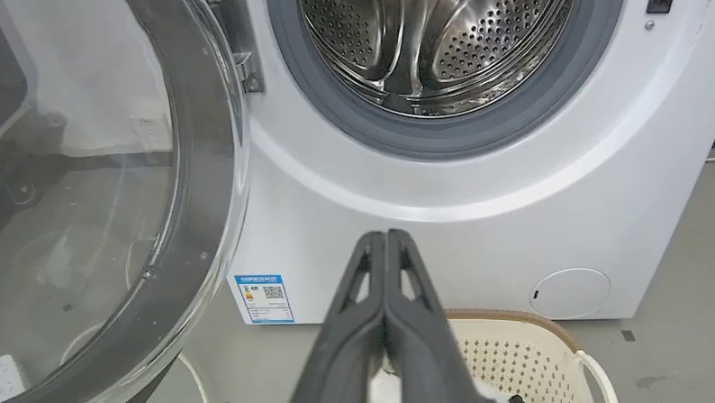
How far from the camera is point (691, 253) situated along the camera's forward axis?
0.756 m

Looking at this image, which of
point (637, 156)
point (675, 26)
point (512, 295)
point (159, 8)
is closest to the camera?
point (159, 8)

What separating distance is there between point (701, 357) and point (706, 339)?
0.039 meters

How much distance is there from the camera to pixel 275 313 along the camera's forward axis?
2.225ft

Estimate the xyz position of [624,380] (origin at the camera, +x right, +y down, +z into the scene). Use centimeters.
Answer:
(38.0, 25.6, 58.3)

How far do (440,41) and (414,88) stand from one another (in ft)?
0.195

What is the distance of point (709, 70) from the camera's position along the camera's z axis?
40.2cm

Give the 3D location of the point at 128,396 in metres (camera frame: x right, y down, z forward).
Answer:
(-0.140, 0.119, 0.272)

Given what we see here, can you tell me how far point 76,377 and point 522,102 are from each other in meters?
0.454

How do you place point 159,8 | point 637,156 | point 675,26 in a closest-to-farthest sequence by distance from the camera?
point 159,8 < point 675,26 < point 637,156

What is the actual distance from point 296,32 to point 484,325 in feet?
1.311

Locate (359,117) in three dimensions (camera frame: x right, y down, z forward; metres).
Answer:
(0.002, -0.093, 0.497)

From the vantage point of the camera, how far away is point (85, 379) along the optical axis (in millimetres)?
263

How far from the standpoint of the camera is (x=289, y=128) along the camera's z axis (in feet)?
1.675

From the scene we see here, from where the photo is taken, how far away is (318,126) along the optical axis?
19.93 inches

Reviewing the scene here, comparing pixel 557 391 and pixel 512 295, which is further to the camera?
pixel 512 295

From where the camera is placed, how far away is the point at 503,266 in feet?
1.903

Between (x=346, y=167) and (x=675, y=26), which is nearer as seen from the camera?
(x=675, y=26)

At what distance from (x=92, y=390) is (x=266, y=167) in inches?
12.05

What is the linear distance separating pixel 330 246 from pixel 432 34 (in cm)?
29.1

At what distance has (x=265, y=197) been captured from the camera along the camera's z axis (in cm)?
54.7

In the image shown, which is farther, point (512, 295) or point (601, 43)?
point (512, 295)

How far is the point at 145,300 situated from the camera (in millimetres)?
316
